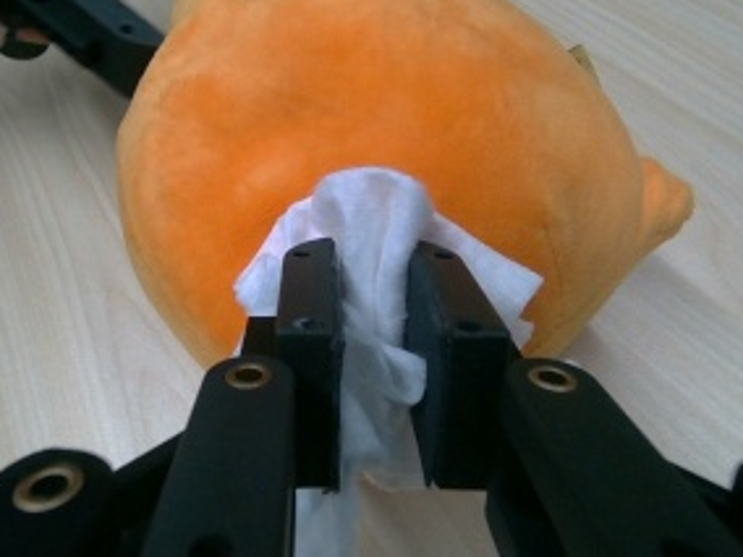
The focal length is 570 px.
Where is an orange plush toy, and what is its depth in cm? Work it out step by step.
Location: (346, 58)
Opposite edges: (121, 148), (628, 137)
Size in the image = √((628 − 121)² + (148 − 137)²) = 507 px
Real size ≈ 11.9 cm
Depth = focal length × real size / size in the image = 570 × 11.9 / 507 = 13.4 cm
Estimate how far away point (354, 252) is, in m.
0.10
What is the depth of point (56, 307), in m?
0.21
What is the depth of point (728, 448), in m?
0.15
